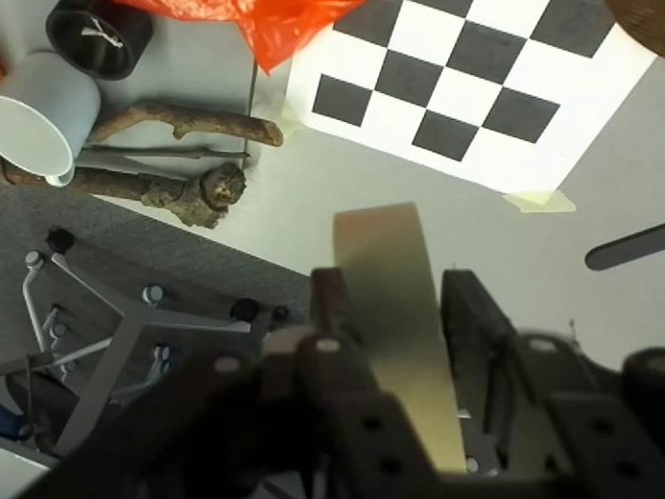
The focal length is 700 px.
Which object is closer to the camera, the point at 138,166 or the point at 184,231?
the point at 138,166

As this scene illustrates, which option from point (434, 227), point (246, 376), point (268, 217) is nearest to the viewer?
point (246, 376)

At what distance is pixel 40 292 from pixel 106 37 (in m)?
2.35

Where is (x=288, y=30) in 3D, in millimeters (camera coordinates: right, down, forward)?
(-30, -147, 466)

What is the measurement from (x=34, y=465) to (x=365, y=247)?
1.98 m

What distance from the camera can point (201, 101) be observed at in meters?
0.56

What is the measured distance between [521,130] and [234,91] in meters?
0.22

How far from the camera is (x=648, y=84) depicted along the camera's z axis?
450 millimetres

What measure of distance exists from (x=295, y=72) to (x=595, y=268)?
30.3 centimetres

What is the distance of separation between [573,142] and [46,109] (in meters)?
0.39

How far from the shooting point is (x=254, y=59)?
51.5cm

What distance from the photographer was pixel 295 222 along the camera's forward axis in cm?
66.5

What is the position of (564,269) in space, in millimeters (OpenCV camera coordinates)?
(191, 16, 608)

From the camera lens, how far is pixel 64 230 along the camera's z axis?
2199 millimetres

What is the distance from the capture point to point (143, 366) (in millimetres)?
2714

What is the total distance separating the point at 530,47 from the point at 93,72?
313 millimetres

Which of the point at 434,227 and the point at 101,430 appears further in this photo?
the point at 434,227

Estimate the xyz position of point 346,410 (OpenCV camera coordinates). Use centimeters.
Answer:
(0.2, 2.3, 10.2)

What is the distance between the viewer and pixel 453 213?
592 millimetres

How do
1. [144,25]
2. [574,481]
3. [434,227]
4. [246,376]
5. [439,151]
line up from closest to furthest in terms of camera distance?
[574,481] → [246,376] → [144,25] → [439,151] → [434,227]

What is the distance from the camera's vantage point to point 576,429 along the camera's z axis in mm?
102

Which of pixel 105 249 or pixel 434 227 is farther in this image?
pixel 105 249

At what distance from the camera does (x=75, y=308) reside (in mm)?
2641
